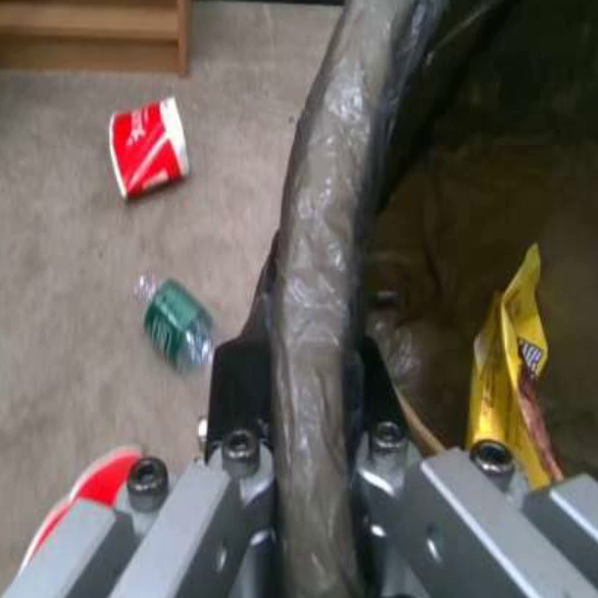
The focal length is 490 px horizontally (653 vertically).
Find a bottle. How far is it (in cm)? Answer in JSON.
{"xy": [176, 322], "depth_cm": 54.0}
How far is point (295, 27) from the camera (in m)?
1.087
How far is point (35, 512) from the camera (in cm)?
46.8
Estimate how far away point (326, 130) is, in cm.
11.2
